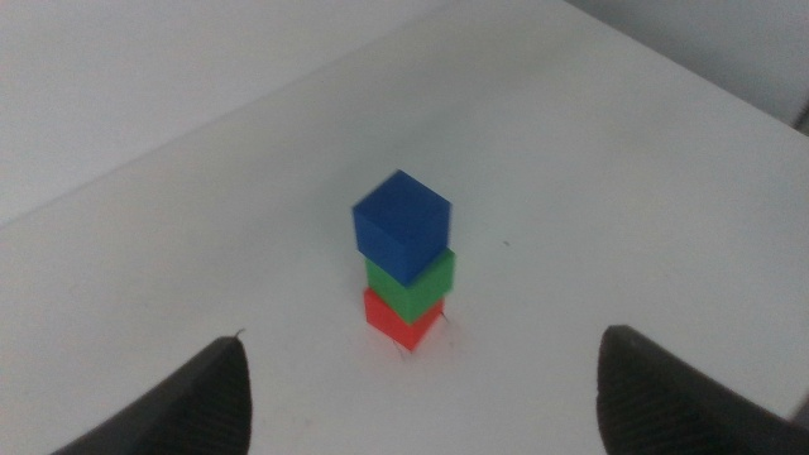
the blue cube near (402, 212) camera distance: 39.6 centimeters.
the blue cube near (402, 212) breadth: 6.9 centimeters.
